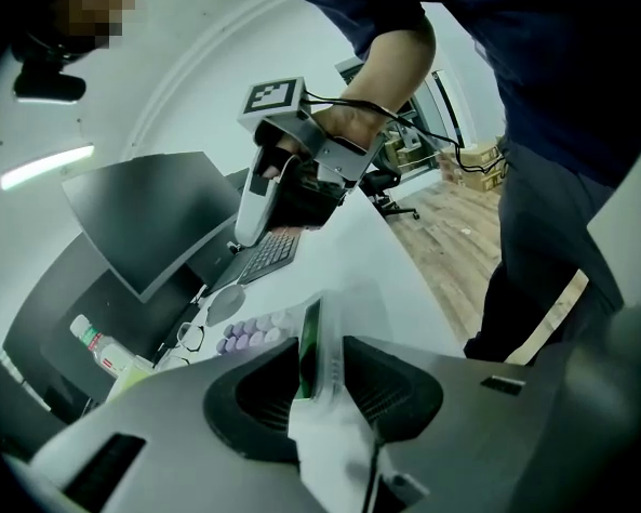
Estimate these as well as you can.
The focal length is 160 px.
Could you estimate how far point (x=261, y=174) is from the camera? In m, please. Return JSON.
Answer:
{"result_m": 0.143}
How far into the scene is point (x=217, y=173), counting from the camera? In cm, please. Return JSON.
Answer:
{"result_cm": 54.0}
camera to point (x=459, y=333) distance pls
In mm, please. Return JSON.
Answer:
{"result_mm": 590}
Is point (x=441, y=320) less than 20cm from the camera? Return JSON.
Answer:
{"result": true}
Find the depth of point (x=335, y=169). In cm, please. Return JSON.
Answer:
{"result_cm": 14.2}
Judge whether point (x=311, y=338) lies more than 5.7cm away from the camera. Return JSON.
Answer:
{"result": true}
